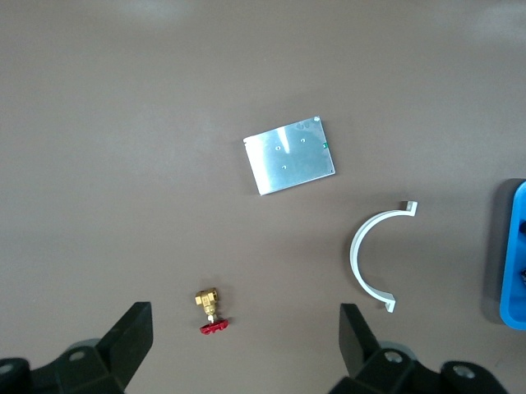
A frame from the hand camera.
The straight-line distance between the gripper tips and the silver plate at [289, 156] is 388 millimetres.
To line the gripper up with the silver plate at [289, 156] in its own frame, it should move 49 millimetres to the right and 103 millimetres up.
